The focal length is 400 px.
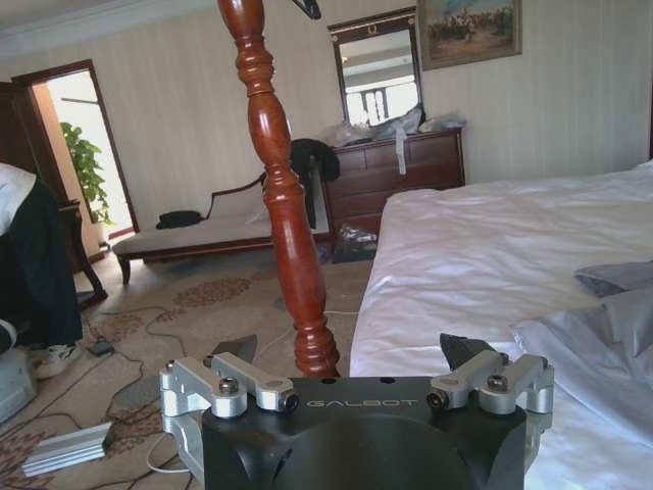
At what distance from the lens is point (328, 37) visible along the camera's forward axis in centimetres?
353.5

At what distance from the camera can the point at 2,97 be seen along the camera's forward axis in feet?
12.971

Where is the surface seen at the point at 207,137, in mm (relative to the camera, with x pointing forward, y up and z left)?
(3944, 1111, 1202)

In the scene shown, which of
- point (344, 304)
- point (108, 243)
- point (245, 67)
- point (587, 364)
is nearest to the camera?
point (587, 364)

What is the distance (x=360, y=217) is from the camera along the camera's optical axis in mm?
3425

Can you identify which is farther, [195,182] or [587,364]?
[195,182]

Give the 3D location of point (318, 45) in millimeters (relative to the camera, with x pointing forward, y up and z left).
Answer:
(3564, 1825, 97)

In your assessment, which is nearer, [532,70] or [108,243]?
[532,70]

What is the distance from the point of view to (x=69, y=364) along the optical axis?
213.5 centimetres

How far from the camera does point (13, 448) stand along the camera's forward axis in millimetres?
1492

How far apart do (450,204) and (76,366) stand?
6.712ft

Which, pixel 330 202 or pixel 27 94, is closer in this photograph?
pixel 330 202

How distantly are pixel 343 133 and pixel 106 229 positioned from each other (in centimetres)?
402.9

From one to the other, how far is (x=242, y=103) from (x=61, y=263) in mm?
2327

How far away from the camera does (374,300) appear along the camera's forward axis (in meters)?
0.755

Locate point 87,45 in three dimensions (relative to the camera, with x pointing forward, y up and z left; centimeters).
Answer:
(389.7, 200.7, 237.8)

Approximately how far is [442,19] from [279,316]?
281.6cm

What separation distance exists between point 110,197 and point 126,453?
494.0 centimetres

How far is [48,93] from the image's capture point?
4.448 meters

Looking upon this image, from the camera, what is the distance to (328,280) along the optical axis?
9.344 ft

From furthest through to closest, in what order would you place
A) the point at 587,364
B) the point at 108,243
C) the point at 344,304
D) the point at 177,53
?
the point at 108,243, the point at 177,53, the point at 344,304, the point at 587,364

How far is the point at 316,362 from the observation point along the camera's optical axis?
89.3 cm

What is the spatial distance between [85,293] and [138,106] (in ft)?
6.318
